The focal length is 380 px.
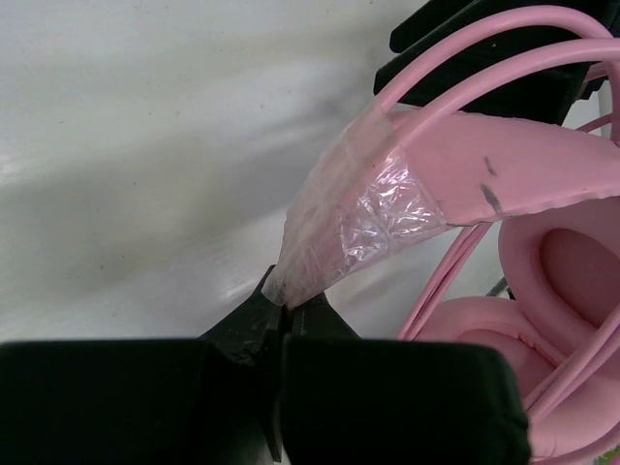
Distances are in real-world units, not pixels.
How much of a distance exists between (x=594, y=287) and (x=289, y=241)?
154 mm

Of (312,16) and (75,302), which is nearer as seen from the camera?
(75,302)

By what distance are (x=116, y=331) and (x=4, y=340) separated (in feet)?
0.146

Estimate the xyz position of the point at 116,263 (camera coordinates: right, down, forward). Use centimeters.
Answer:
(-9.7, 1.4, 19.0)

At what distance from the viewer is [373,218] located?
0.094 m

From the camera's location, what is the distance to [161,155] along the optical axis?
201 mm

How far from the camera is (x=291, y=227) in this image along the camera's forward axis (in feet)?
0.353

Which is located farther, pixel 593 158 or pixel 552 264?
pixel 552 264

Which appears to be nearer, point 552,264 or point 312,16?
point 552,264

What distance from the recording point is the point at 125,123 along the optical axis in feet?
0.622

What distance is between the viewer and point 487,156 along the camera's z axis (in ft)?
0.342

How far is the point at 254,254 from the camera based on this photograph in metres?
0.238

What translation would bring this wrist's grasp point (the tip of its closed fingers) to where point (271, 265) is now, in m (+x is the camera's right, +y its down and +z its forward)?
(-0.019, 0.003, 0.099)

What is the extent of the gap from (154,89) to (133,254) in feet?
0.284

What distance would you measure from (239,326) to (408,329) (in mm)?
152

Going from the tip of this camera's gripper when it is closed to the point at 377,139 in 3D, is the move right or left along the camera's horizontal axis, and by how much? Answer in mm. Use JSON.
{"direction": "right", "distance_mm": 23}

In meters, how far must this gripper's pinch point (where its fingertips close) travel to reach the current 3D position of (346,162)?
0.063

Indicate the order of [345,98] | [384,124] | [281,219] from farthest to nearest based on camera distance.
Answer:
[345,98], [281,219], [384,124]

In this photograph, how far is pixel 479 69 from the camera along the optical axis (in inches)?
6.18

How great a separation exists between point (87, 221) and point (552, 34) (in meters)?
0.213

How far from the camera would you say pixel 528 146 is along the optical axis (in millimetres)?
108

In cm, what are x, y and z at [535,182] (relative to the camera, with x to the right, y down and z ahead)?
(6.1, -1.5, 10.3)

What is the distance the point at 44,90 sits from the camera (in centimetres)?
16.9

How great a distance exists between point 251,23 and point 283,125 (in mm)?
63

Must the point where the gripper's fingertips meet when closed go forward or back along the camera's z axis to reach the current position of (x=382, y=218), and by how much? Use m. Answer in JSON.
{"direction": "back", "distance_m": 0.055}

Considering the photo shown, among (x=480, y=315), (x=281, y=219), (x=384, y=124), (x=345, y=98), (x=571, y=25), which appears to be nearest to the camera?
(x=384, y=124)

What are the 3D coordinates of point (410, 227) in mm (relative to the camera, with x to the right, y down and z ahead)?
(25, -2, 94)
